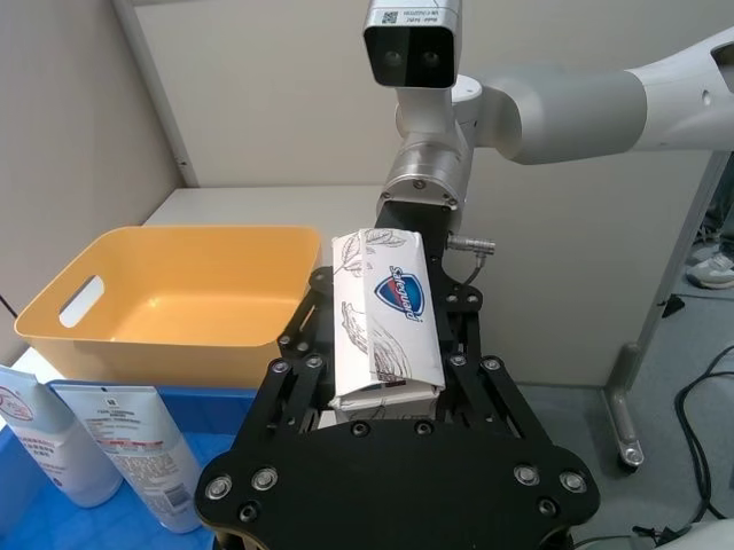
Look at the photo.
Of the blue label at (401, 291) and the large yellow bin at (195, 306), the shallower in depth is the blue label.
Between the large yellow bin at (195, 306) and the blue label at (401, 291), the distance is 46 cm.
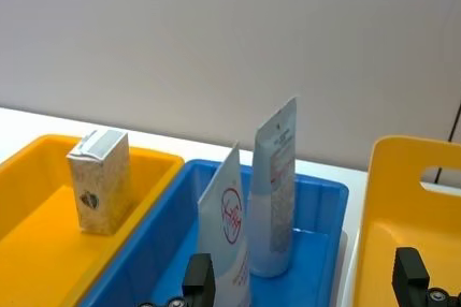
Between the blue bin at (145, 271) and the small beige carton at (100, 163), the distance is 11 cm.
